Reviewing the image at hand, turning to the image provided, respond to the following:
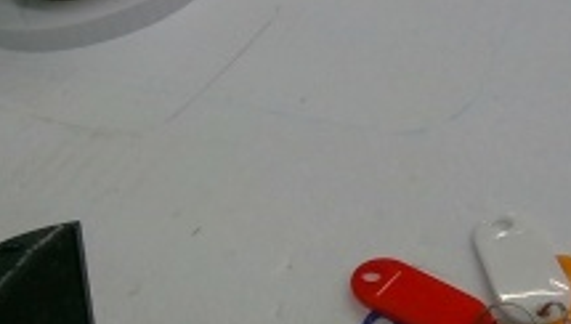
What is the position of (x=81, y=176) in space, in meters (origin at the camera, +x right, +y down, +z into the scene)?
(-0.092, 0.007, 0.263)

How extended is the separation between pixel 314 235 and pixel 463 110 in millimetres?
91

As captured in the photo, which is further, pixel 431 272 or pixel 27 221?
pixel 27 221

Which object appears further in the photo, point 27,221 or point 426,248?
point 27,221

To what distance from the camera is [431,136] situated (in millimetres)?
240

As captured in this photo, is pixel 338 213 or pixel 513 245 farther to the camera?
pixel 338 213

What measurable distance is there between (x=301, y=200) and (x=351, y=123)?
5.0 cm

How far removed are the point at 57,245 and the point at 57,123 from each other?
0.763 feet

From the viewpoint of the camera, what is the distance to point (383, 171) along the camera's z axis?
0.752ft

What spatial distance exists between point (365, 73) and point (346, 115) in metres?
0.034

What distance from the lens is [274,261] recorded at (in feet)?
0.670

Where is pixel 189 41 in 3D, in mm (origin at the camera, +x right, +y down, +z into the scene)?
(-54, -68, 342)

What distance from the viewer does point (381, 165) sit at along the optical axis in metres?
0.232

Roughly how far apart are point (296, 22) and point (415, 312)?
208 mm

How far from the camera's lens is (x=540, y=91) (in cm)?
25.0

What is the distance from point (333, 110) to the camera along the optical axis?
0.267 metres

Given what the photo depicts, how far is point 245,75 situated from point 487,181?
14.0cm

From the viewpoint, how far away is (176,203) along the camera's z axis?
23.8 cm

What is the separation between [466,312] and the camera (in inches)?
6.60

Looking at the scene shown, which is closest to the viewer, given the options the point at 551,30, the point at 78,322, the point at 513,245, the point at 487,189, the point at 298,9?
the point at 78,322

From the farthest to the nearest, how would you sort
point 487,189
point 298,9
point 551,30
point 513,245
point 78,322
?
point 298,9, point 551,30, point 487,189, point 513,245, point 78,322

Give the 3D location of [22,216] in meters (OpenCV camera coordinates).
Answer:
(-0.112, 0.024, 0.248)

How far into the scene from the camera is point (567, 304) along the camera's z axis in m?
0.161
